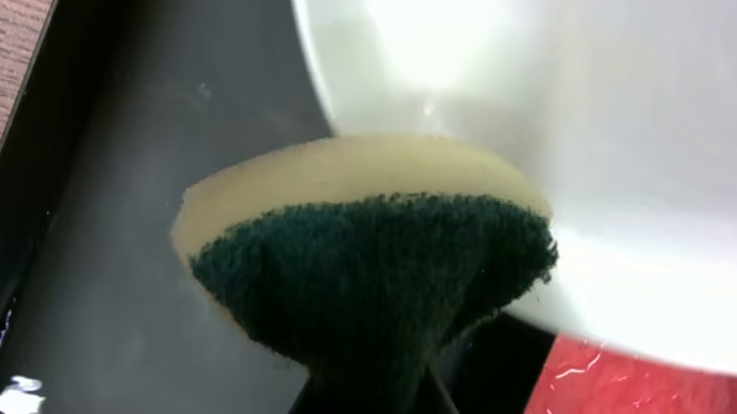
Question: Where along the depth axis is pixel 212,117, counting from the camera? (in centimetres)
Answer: Roughly 16.6 centimetres.

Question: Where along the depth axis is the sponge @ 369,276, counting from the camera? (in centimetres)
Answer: Roughly 6.6 centimetres.

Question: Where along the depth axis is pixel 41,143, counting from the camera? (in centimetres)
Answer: Roughly 13.3 centimetres.

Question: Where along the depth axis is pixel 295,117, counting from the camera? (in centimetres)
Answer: Roughly 17.5 centimetres.

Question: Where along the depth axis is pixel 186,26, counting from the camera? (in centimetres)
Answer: Roughly 15.9 centimetres.

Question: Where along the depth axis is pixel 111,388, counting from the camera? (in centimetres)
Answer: Roughly 17.3 centimetres.

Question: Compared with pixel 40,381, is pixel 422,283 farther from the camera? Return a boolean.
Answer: False

